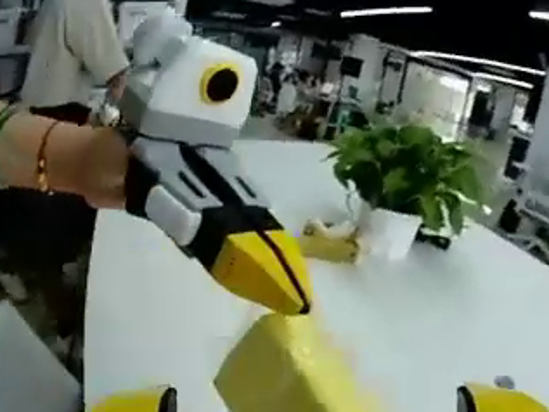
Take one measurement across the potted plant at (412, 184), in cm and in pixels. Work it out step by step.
Real size: about 25.3 cm
Edges: (387, 125), (431, 230)
Apparent size = sqrt((431 - 387)^2 + (230 - 125)^2) = 114 px
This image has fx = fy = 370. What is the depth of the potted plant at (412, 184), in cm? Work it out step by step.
Distance from the camera = focal length * real size / apparent size = 370 * 25.3 / 114 = 82.1 cm
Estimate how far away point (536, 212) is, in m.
2.838
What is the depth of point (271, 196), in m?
1.156
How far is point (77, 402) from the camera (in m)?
0.364
